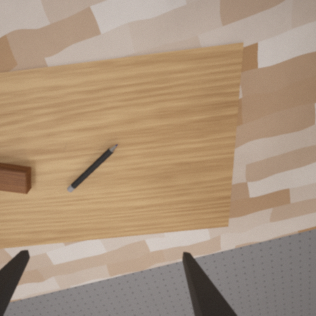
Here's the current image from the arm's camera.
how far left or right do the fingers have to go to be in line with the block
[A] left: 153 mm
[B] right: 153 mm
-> A
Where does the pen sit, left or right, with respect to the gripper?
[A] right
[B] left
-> B
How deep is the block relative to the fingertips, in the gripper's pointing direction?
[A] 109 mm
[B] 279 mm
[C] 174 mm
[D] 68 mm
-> C
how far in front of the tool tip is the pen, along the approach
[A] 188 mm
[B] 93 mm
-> A
